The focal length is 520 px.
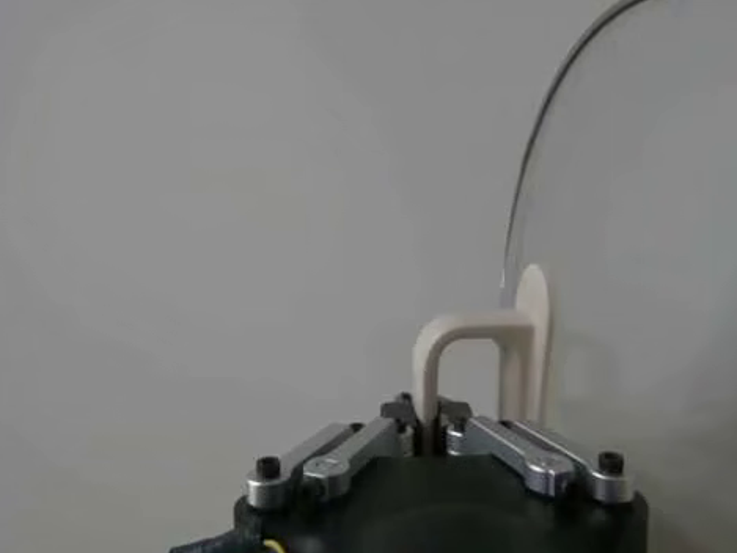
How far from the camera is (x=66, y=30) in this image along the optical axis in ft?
1.999

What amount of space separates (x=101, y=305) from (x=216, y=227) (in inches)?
8.03

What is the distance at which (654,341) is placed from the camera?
567mm

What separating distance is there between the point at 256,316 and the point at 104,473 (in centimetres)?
36.0

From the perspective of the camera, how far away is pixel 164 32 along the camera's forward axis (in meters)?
0.587

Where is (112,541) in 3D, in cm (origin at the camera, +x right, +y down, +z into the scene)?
(-39.1, 40.5, 79.7)

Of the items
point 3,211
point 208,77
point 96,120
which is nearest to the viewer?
point 208,77

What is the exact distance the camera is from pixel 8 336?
736 millimetres

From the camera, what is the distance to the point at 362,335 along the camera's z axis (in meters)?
0.632

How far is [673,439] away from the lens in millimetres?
589

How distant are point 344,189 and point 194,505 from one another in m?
0.509

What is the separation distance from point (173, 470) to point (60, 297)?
28.3 cm

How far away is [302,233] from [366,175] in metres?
0.103

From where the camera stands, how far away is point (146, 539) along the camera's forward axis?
0.779 metres

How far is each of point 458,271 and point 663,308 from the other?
0.765 feet

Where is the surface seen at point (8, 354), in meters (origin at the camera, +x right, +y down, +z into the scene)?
(-0.503, 0.109, 0.742)

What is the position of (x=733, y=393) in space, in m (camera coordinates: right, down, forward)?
(0.418, 0.134, 0.563)

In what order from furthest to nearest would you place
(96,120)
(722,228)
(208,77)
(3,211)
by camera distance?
(3,211) → (96,120) → (208,77) → (722,228)

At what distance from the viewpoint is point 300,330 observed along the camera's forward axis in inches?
25.48

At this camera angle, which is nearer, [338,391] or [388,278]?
[388,278]

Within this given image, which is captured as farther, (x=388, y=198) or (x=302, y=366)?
(x=302, y=366)

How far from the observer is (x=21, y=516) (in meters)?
0.820

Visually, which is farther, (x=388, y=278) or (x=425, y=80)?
(x=388, y=278)
